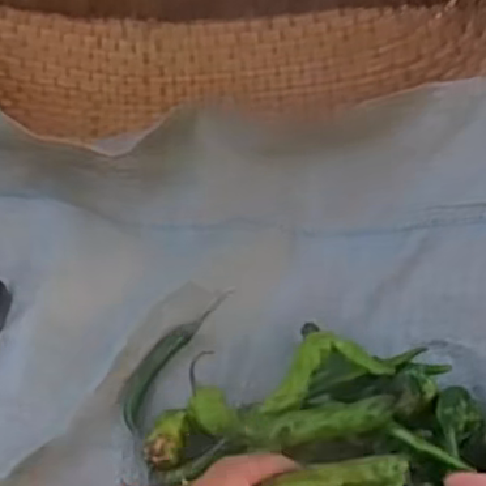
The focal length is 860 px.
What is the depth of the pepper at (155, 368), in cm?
54.3
